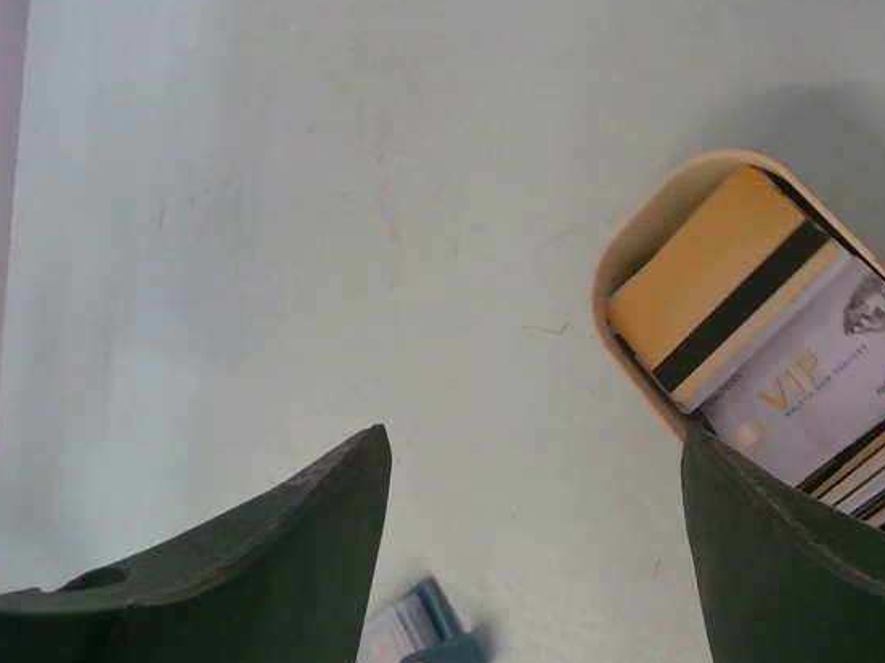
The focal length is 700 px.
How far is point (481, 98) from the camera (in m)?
0.394
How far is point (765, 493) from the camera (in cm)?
10.4
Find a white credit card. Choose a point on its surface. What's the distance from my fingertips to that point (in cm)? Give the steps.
Where the fingertips would meet: pixel (533, 443), depth ≈ 14.9 cm
White credit card: pixel (853, 357), depth ≈ 25.2 cm
Forward = object depth - fingertip depth = 25.2 - 14.9 = 10.3 cm
Right of the fingertips ≈ 11.6 cm
Down from the fingertips ≈ -2.0 cm
Straight-line distance = sqrt(forward^2 + right^2 + down^2) = sqrt(10.3^2 + 11.6^2 + (-2.0)^2) = 15.6 cm
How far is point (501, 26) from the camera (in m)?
0.386
